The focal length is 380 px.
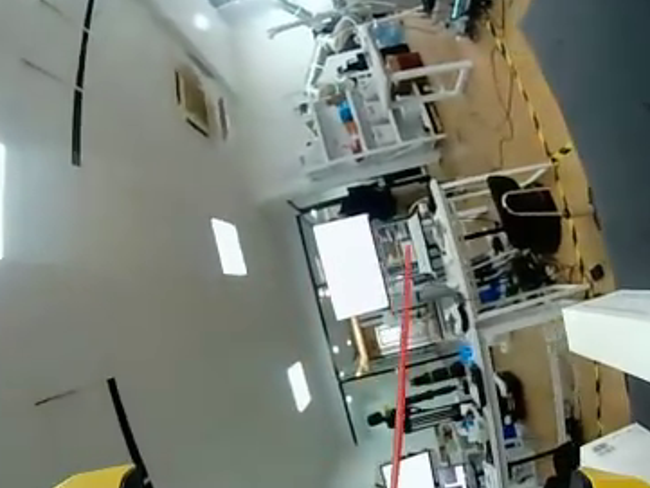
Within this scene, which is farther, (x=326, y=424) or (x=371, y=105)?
(x=326, y=424)

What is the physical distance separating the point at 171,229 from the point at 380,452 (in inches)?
178.29

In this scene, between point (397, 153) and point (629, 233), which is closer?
point (629, 233)

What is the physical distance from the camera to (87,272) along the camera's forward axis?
182.5 centimetres

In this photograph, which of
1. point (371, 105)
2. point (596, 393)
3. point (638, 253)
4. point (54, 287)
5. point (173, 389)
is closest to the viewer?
point (638, 253)

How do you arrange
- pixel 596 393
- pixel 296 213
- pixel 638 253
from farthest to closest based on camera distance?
pixel 296 213 → pixel 596 393 → pixel 638 253

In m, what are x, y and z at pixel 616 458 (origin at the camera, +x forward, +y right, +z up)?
(0.330, 0.387, -0.266)

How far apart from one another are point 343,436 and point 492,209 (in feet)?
14.811

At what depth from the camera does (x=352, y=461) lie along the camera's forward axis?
16.781 ft

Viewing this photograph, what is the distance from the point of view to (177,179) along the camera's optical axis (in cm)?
316.9

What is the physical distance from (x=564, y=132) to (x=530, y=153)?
1.655 feet

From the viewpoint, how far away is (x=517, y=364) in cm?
338.7

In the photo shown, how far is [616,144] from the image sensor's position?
0.373 m

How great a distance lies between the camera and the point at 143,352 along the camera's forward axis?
6.932 feet

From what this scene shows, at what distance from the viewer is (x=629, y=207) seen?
1.228 ft

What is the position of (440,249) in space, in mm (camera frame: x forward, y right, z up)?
(2005, 624, -19)

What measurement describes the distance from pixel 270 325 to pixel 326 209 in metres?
2.488

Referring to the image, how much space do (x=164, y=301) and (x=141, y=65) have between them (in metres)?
2.099

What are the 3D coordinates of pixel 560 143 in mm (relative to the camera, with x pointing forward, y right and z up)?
(1720, 1239, 602)

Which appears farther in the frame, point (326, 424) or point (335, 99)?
point (326, 424)

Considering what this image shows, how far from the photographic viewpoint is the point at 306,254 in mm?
6437

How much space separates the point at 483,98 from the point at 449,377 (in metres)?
3.621

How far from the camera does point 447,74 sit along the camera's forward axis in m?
3.380
